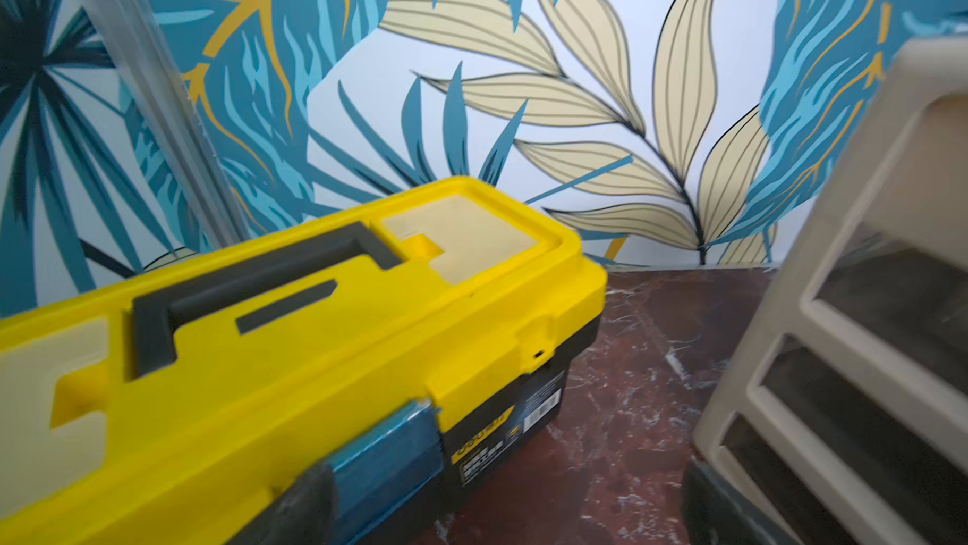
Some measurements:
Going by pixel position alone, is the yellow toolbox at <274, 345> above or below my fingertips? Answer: The yellow toolbox at <274, 345> appears above the fingertips in the frame.
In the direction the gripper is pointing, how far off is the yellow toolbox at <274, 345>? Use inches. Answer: Approximately 2.7in.
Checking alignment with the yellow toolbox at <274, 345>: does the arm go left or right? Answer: I'd say left.
